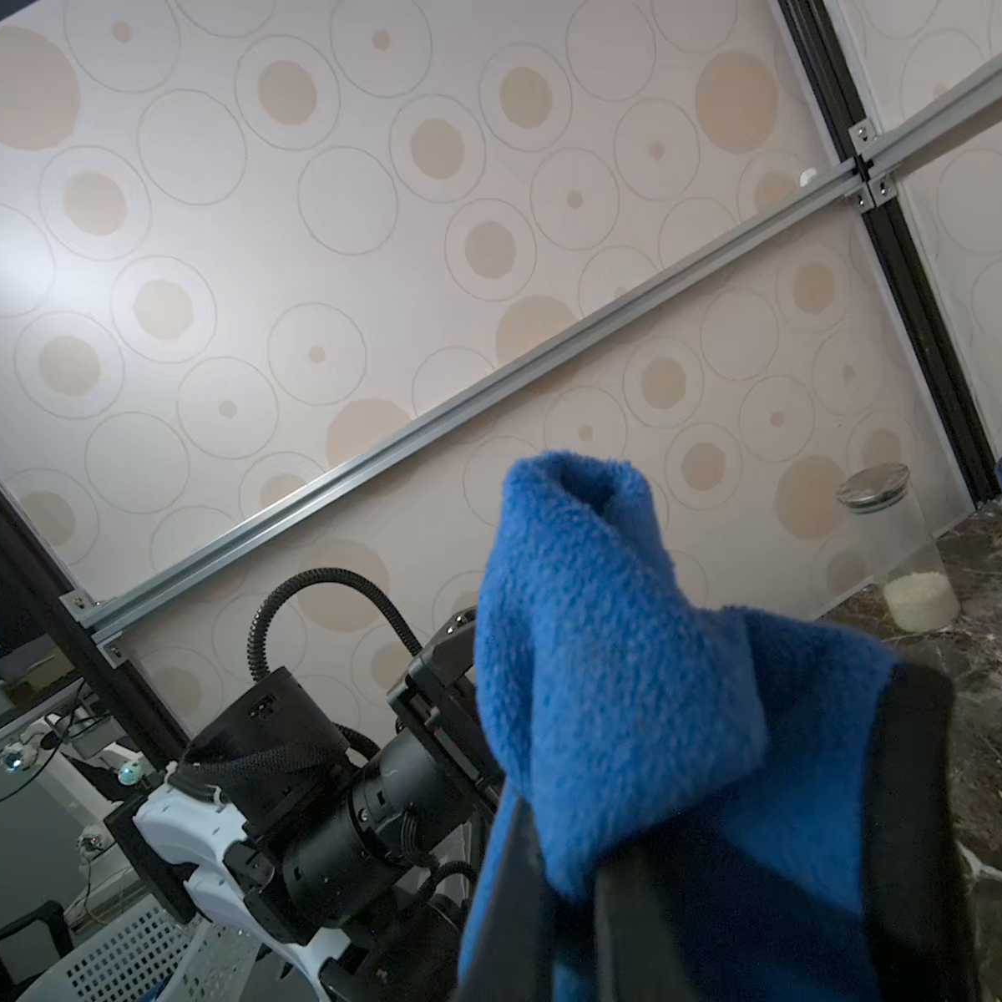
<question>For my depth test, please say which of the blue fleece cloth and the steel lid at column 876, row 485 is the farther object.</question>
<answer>The steel lid</answer>
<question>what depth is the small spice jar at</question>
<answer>55.9 centimetres</answer>
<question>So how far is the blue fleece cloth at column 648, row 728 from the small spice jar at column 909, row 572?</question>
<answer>58.7 centimetres</answer>
